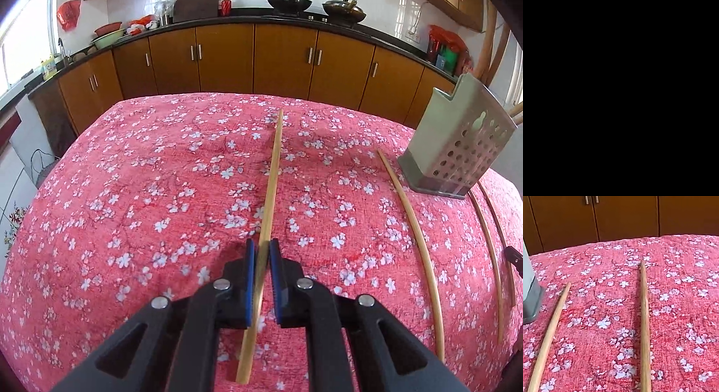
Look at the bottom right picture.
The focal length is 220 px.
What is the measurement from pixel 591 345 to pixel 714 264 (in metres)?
0.168

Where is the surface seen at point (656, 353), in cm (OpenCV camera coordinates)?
(2.4, 4.0, 14.5)

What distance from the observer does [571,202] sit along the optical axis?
120.4cm

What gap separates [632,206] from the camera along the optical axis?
1230 mm

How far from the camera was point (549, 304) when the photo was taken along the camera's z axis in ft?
0.685

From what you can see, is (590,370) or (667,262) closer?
(590,370)

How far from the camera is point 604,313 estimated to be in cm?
18.4

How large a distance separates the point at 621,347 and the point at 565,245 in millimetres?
1316

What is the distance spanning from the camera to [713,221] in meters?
1.264

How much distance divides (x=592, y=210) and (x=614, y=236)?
216mm

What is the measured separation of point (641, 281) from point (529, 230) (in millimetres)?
1299

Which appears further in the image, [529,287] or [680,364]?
[529,287]

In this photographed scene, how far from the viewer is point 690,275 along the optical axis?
0.721ft

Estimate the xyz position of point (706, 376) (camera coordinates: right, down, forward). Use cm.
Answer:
(5.4, 5.0, 12.4)

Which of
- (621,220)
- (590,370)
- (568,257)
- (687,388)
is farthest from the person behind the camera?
(621,220)

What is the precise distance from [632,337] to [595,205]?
3.974 feet

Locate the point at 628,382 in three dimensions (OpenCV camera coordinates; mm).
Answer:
(4, 54, 128)

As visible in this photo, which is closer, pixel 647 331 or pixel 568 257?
pixel 647 331

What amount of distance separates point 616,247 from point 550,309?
0.426 ft

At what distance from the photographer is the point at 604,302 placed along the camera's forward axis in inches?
7.75

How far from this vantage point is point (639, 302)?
0.191m

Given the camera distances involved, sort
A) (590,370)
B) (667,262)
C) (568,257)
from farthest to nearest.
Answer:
(568,257)
(667,262)
(590,370)

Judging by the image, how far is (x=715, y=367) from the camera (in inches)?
5.06
